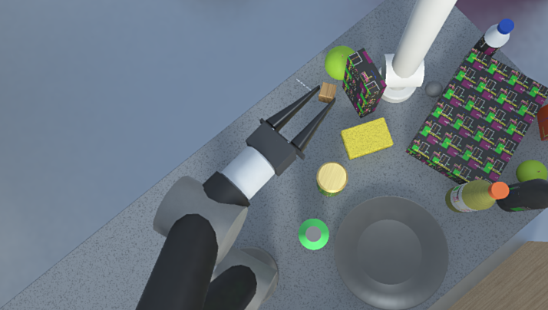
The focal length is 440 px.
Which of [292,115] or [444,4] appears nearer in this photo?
[444,4]

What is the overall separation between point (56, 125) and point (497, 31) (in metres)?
1.837

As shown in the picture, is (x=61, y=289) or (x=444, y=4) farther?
(x=61, y=289)

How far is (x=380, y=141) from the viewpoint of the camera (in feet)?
3.293

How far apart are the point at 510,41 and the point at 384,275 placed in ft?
4.640

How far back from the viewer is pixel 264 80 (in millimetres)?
1953

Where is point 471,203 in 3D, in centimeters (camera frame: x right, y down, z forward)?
(39.0, 9.6, 85.6)

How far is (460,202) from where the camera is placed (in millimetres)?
903

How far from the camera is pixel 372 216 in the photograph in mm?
1001

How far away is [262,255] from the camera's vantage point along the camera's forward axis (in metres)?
0.983

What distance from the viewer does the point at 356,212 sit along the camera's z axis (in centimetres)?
99.4

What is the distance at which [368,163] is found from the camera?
1.032m

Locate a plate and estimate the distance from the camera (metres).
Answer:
[391, 253], 0.987 metres

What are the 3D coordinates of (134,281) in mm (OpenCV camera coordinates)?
(-329, 298, 1036)

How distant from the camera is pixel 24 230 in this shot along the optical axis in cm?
193.7

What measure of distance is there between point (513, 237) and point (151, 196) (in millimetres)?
1448

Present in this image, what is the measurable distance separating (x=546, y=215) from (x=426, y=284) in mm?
1092

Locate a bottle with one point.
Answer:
(475, 196)

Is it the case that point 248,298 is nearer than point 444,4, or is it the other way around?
point 444,4

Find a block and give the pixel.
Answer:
(327, 92)
